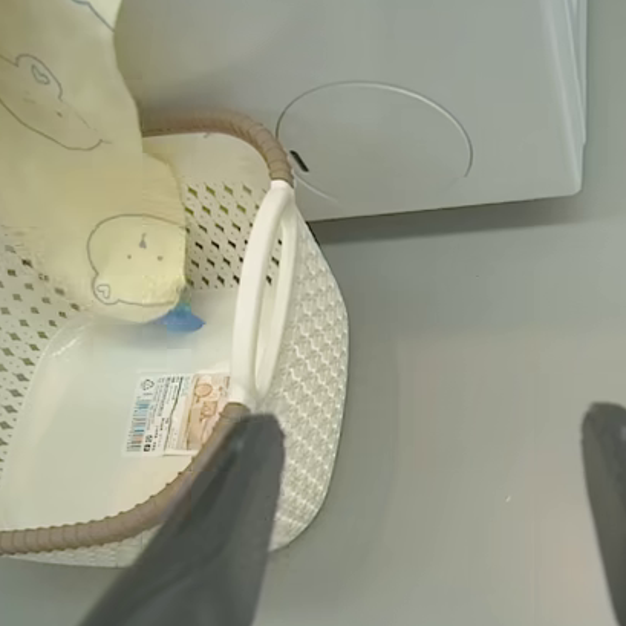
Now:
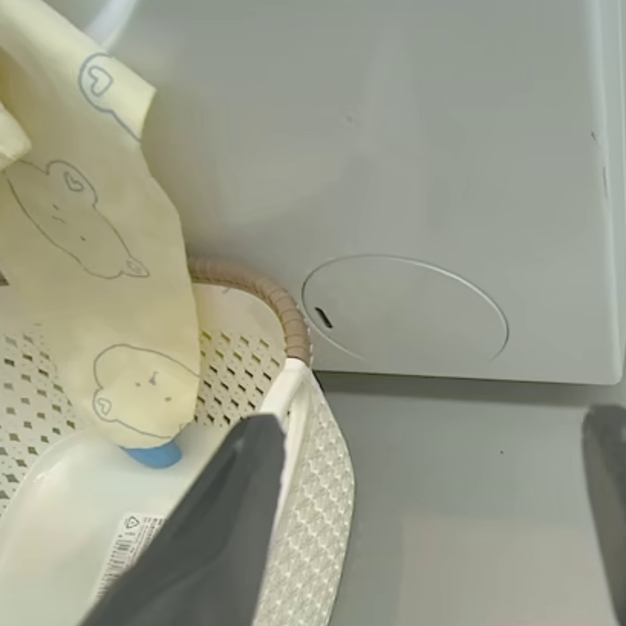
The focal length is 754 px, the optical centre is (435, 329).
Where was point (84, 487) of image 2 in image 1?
[99, 365]
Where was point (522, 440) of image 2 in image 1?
[495, 259]
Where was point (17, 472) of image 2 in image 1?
[32, 356]
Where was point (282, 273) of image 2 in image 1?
[259, 110]
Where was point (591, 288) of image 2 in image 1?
[540, 92]
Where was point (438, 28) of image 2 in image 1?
out of view
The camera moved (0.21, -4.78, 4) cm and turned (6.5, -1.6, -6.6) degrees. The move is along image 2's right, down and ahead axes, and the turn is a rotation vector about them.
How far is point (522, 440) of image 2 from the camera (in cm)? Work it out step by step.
In image 1: (495, 259)
Lens distortion: small
Corrected for the turn = (495, 259) rotated by (-6.5, 1.6, 6.6) degrees = (519, 353)
Shift in y = 353 - 440 = -87 px
Pixels from centre = 353 - 329 = 24 px
Depth = (focal length * move down - pixels from centre * move ahead) / shift = (754 * (-4.78) - 24 * 4) / (-87) = (-3604.12 - 96) / (-87) = -3700.12 / (-87) = 42.5 cm
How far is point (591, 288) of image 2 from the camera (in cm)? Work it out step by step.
In image 1: (540, 92)
Lens distortion: small
Corrected for the turn = (540, 92) rotated by (-6.5, 1.6, 6.6) degrees = (579, 196)
Shift in y = 196 - 288 = -92 px
Pixels from centre = 196 - 329 = -133 px
Depth = (focal length * move down - pixels from centre * move ahead) / shift = (754 * (-4.78) - (-133) * 4) / (-92) = (-3604.12 - (-532)) / (-92) = -3072.12 / (-92) = 33.4 cm
